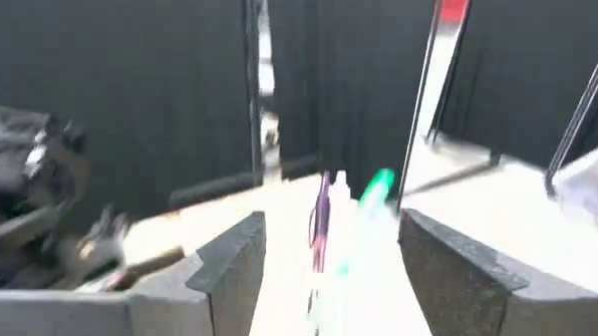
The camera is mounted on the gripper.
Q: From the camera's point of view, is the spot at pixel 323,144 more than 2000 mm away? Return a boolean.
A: false
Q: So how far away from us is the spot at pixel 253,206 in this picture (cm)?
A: 44.6 cm, roughly.
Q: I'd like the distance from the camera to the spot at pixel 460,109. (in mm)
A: The depth is 2343 mm.
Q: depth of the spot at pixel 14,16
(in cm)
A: Depth: 88.7 cm.
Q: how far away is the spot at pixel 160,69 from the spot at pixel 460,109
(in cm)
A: Straight line: 205.3 cm.
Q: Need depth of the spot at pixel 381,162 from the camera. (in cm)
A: About 172.2 cm from the camera.
